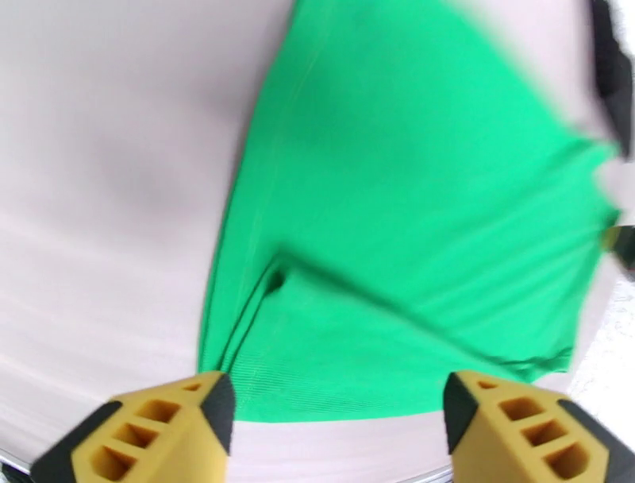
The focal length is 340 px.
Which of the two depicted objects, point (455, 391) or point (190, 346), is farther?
point (190, 346)

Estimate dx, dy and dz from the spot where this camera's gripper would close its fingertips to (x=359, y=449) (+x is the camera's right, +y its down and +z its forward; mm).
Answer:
(25, 133, 149)

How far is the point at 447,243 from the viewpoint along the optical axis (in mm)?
211

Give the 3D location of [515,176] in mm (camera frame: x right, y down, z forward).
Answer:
(148, -47, 229)

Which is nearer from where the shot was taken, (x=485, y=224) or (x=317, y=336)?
(x=317, y=336)

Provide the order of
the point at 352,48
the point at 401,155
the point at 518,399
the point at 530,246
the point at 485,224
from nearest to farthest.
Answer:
1. the point at 518,399
2. the point at 352,48
3. the point at 401,155
4. the point at 485,224
5. the point at 530,246

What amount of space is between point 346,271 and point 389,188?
2.01 inches

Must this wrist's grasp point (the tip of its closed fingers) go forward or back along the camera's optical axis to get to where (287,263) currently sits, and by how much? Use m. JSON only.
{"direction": "forward", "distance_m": 0.078}

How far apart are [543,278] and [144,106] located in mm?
368

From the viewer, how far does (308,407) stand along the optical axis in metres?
0.200

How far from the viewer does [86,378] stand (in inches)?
5.21

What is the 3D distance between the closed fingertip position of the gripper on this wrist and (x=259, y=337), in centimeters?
9.1

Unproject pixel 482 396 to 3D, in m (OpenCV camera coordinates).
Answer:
(0.039, 0.041, 0.070)

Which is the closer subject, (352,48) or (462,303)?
(352,48)

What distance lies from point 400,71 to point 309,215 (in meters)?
0.095

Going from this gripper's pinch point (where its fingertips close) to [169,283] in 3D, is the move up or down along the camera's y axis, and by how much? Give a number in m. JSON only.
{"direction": "up", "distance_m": 0.026}

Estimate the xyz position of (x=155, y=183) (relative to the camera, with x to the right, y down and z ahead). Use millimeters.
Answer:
(-76, -23, 131)

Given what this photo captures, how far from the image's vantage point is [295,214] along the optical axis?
163mm

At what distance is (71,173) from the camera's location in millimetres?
111

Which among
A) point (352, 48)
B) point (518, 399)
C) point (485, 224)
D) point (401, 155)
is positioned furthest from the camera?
point (485, 224)

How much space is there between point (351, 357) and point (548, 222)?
0.233m

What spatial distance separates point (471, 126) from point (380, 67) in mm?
78

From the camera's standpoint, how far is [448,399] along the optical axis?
0.293ft

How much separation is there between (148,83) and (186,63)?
0.064ft

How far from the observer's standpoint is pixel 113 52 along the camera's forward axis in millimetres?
105

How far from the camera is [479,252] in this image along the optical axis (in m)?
0.229

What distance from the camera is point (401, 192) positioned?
18.5 cm
